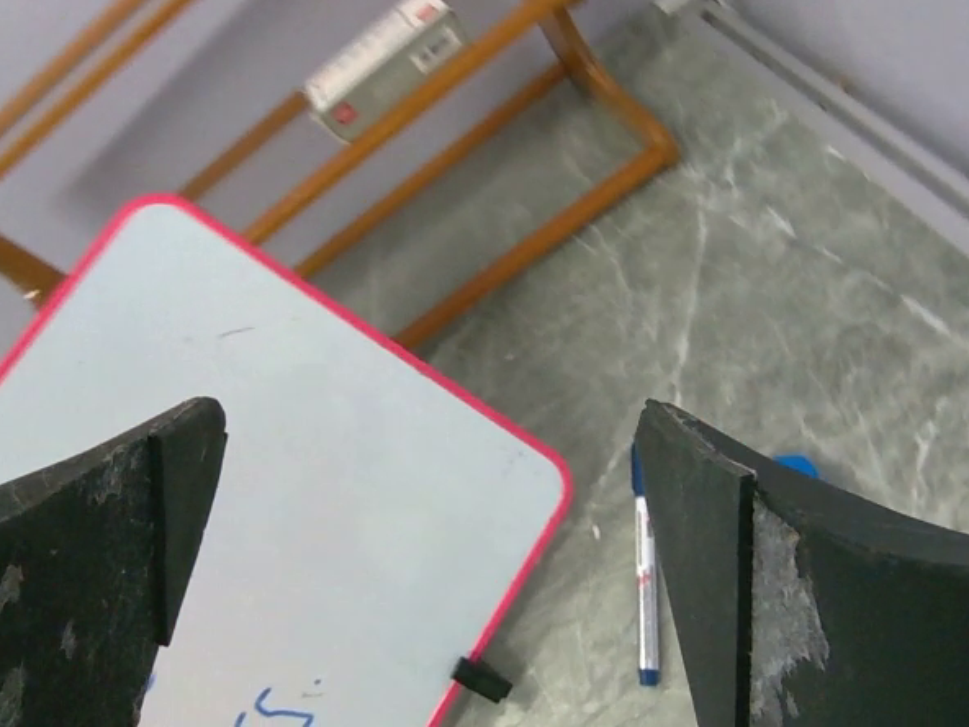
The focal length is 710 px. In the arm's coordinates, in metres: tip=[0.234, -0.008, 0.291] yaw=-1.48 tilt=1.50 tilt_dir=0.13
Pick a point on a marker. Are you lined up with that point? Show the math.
Marker: at (650, 660)
Where the gripper would land if it went straight down: (748, 657)
Offset right in the picture ≈ -0.048 m
Offset up in the picture ≈ 0.003 m
Picture right, in the arm's axes = (cos(yaw), sin(yaw)) = (cos(-1.48), sin(-1.48)) = (0.091, -0.996)
Picture up, in the arm's axes = (-sin(yaw), cos(yaw)) = (0.996, 0.091)
Move = offset right × picture right + offset up × picture up = -0.048 × (0.091, -0.996) + 0.003 × (0.996, 0.091) = (-0.001, 0.048) m
Goal = tip + move = (0.234, -0.008) + (-0.001, 0.048) = (0.233, 0.040) m
Distance to move = √((-0.001)² + 0.048²) = 0.048 m
Lined up (within 0.02 m)? 0.048 ≥ 0.02, so no
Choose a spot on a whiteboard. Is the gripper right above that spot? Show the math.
Whiteboard: at (385, 518)
Where the gripper would land if it went straight down: (748, 657)
Offset right in the picture ≈ -0.152 m
Offset up in the picture ≈ 0.069 m
Picture right, in the arm's axes = (cos(yaw), sin(yaw)) = (cos(-1.48), sin(-1.48)) = (0.091, -0.996)
Picture up, in the arm's axes = (-sin(yaw), cos(yaw)) = (0.996, 0.091)
Move = offset right × picture right + offset up × picture up = -0.152 × (0.091, -0.996) + 0.069 × (0.996, 0.091) = (0.055, 0.158) m
Goal = tip + move = (0.234, -0.008) + (0.055, 0.158) = (0.289, 0.150) m
Distance to move = √(0.055² + 0.158²) = 0.167 m
Lined up (within 0.02 m)? 0.167 ≥ 0.02, so no
